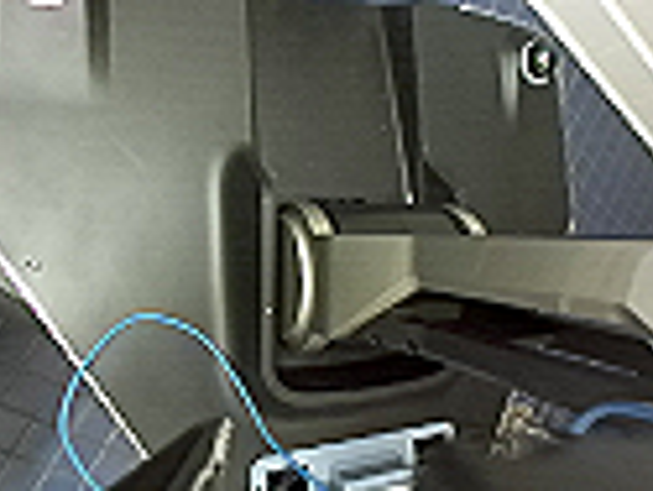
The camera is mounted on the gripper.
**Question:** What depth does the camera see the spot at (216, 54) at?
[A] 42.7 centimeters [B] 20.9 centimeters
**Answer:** A

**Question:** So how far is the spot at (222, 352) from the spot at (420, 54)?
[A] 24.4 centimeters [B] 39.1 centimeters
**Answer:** B

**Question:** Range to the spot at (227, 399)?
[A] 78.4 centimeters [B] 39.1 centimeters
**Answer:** B

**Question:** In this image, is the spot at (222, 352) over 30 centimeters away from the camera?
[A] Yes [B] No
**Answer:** A

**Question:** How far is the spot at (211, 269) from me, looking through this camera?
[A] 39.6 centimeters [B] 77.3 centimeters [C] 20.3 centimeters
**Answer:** A

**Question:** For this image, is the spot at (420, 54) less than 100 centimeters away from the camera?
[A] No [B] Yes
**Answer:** B

